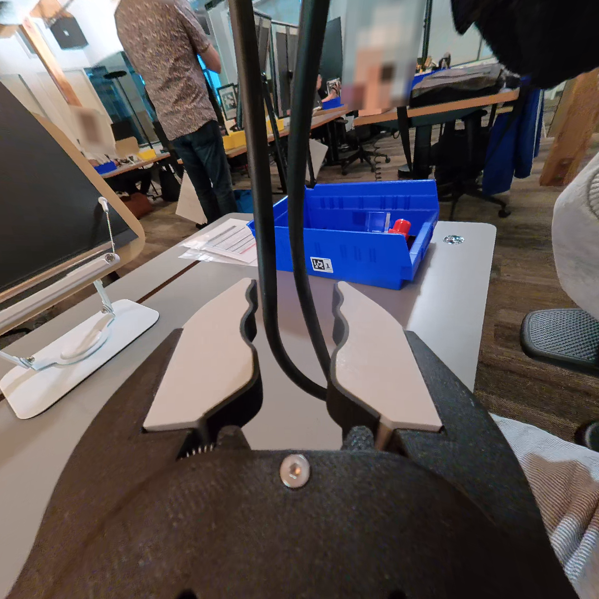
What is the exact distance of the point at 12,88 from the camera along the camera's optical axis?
15.341 feet

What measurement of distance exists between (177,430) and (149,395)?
15mm

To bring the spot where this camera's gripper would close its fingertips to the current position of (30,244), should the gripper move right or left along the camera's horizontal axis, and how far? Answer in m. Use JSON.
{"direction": "left", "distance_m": 0.338}

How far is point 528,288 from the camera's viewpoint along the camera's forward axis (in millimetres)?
1290

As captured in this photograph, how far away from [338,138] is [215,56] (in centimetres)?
258.0

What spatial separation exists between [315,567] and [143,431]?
0.153 feet

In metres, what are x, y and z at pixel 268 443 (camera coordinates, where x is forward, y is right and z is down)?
(0.258, -0.032, 0.148)

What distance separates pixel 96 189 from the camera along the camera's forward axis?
37.3cm

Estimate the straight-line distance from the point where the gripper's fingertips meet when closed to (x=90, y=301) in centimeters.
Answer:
63.9

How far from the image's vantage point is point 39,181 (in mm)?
332

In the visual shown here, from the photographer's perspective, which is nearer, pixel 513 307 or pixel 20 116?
pixel 20 116

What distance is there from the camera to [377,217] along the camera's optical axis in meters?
0.504

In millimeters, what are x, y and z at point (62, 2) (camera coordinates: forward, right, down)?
(4449, -4189, -5260)

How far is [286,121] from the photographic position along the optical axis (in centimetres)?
279.9

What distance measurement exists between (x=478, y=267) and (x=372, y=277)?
16.8cm

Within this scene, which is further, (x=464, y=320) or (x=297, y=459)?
(x=464, y=320)

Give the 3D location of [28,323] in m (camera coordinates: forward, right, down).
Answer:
(2.059, -2.220, 0.196)

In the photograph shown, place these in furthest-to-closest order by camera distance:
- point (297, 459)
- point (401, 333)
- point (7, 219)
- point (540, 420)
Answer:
point (540, 420) → point (7, 219) → point (401, 333) → point (297, 459)

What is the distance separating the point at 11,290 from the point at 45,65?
722.4 centimetres

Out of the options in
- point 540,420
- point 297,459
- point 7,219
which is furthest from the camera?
point 540,420

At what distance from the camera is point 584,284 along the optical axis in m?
0.156

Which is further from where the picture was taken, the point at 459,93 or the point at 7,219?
the point at 459,93

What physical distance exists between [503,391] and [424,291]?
0.879 m

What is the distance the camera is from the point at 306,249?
1.414 ft

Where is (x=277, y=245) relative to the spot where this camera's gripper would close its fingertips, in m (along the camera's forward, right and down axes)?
(0.312, -0.039, -0.089)

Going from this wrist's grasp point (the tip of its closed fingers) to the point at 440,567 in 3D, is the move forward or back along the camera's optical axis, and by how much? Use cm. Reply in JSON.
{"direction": "back", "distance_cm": 10.6}

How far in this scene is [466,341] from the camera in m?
0.303
